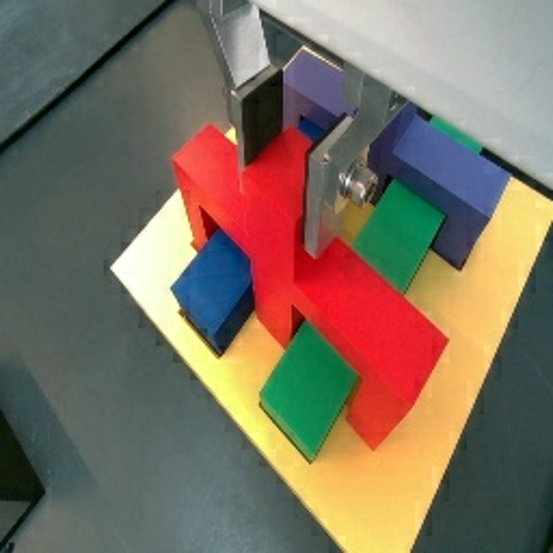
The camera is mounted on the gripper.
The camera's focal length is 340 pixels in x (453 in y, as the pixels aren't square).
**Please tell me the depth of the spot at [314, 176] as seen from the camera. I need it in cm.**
11.8

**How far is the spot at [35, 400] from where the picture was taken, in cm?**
26.7

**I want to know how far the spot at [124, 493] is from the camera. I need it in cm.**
24.0

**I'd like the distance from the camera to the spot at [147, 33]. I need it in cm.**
42.1

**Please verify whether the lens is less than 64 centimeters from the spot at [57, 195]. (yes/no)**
Yes.

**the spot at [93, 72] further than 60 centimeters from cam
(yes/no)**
No.

